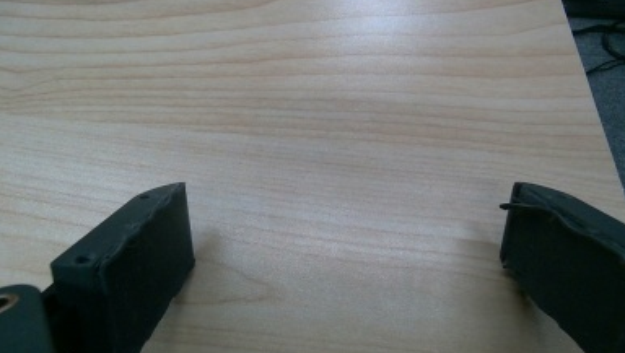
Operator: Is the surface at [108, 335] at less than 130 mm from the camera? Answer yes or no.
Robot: Yes.
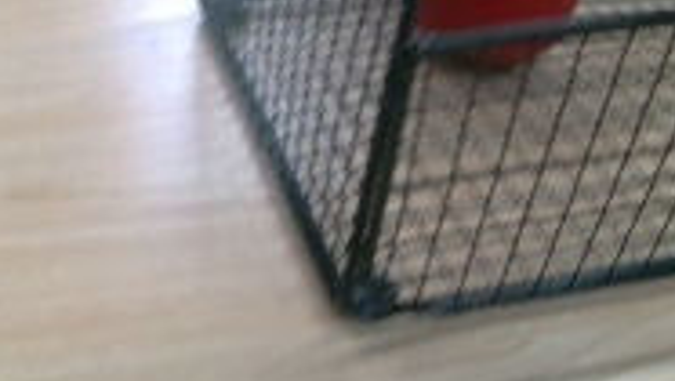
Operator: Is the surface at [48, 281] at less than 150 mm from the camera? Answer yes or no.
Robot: No.
